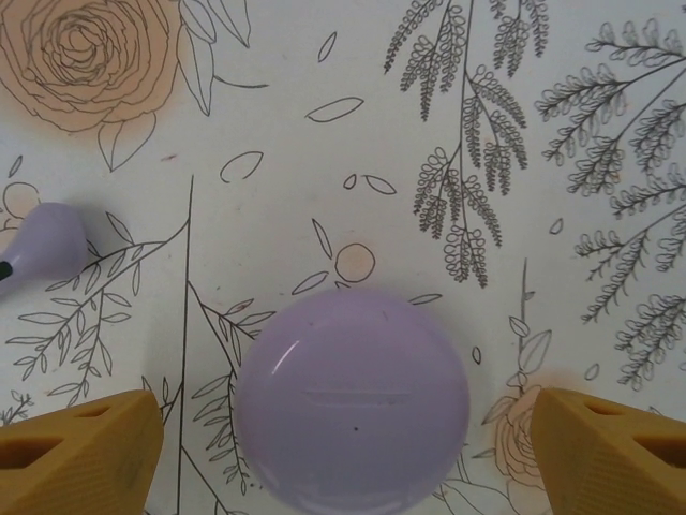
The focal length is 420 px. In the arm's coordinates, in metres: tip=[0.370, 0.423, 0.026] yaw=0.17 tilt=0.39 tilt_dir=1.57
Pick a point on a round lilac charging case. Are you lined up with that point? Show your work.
Round lilac charging case: pixel (352, 398)
Going straight down, the gripper lands at: (346, 410)
Gap right in the picture ≈ 0.000 m
Gap up in the picture ≈ 0.007 m
Picture right, in the arm's axes = (cos(yaw), sin(yaw)) = (cos(0.17), sin(0.17)) = (0.986, 0.169)
Picture up, in the arm's axes = (-sin(yaw), cos(yaw)) = (-0.169, 0.986)
Move = gap right · picture right + gap up · picture up = 0.000 · (0.986, 0.169) + 0.007 · (-0.169, 0.986) = (-0.001, 0.007) m
New position = tip + move = (0.370, 0.423) + (-0.001, 0.007) = (0.369, 0.430) m
Distance to move = √((-0.001)² + 0.007²) = 0.007 m
Lined up (within 0.02 m)? 0.007 < 0.02, so yes
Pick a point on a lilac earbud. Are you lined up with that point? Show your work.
Lilac earbud: pixel (43, 246)
Going straight down, the gripper lands at: (346, 410)
Gap right in the picture ≈ -0.061 m
Gap up in the picture ≈ 0.038 m
Picture right, in the arm's axes = (cos(yaw), sin(yaw)) = (cos(0.17), sin(0.17)) = (0.986, 0.169)
Picture up, in the arm's axes = (-sin(yaw), cos(yaw)) = (-0.169, 0.986)
Move = gap right · picture right + gap up · picture up = -0.061 · (0.986, 0.169) + 0.038 · (-0.169, 0.986) = (-0.067, 0.027) m
New position = tip + move = (0.370, 0.423) + (-0.067, 0.027) = (0.303, 0.450) m
Distance to move = √((-0.067)² + 0.027²) = 0.072 m
Lined up (within 0.02 m)? 0.072 ≥ 0.02, so no
